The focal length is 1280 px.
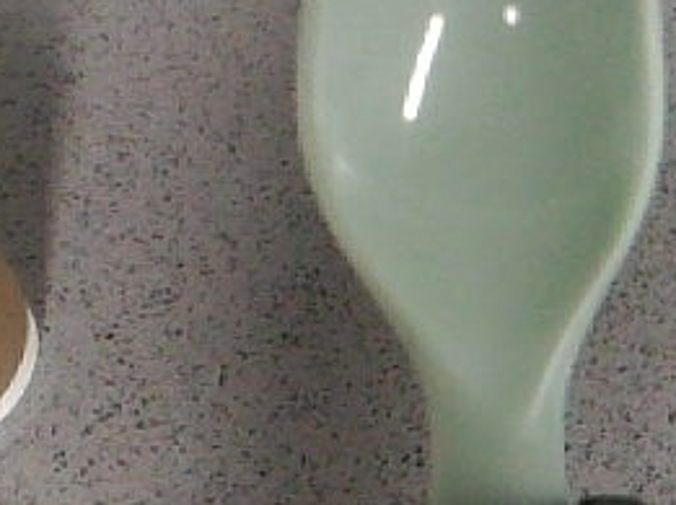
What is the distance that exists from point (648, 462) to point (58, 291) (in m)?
0.186

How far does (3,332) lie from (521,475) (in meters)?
0.269

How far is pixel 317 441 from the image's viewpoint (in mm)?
378

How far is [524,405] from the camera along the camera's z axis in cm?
11.5

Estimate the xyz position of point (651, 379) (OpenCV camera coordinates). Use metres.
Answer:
(0.094, 0.039, 0.375)

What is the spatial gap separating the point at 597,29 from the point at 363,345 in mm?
260

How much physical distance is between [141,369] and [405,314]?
0.278 meters

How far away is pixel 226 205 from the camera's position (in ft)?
1.340

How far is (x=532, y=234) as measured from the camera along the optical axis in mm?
122

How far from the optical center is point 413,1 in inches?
5.31

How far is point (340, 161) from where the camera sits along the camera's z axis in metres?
0.128

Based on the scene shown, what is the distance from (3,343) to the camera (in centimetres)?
36.1

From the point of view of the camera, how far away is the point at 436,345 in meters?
0.119

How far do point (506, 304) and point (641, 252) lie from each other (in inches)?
11.05

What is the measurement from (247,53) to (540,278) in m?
0.319

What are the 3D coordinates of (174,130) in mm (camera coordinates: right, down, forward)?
(-52, -39, 420)

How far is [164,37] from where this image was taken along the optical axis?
433 millimetres

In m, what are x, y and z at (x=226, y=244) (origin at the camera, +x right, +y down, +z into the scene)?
(-0.034, -0.002, 0.404)
